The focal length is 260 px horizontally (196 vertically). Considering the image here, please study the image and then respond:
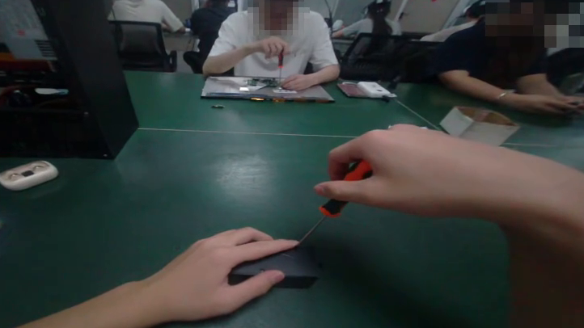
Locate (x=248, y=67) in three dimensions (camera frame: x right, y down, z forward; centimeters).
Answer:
(-19.4, -55.9, 112.5)

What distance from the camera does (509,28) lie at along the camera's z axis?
111.6 cm

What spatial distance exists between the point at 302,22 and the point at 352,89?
0.430m

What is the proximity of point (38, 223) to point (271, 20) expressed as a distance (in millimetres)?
1195

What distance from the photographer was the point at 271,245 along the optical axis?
0.259 metres

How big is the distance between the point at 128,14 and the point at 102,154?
7.807 ft

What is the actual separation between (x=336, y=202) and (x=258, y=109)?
0.595m

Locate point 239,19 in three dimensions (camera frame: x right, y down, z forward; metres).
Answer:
(-0.215, -0.771, 1.033)

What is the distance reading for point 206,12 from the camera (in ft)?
6.895

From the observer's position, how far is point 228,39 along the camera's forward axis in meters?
1.001

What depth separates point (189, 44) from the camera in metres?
2.320

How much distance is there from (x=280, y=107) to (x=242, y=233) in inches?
24.01

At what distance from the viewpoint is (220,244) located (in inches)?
9.74

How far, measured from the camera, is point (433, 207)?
0.161 m

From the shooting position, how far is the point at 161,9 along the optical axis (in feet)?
6.766

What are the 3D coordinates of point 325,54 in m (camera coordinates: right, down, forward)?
(0.126, -0.598, 1.125)

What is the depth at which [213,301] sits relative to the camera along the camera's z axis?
206 millimetres

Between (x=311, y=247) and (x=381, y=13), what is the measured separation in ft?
9.450
